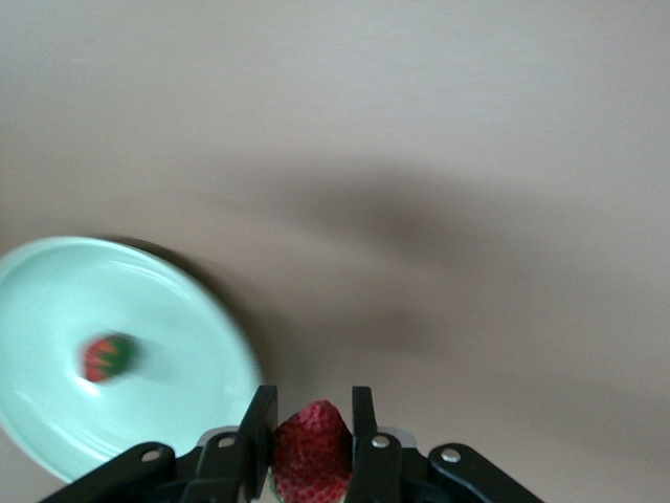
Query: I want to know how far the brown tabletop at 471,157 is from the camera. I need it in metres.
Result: about 0.212 metres
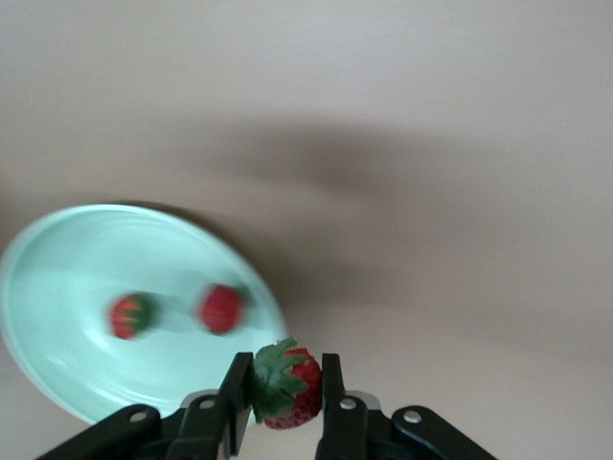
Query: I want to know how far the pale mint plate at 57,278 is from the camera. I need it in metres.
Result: about 0.268 metres
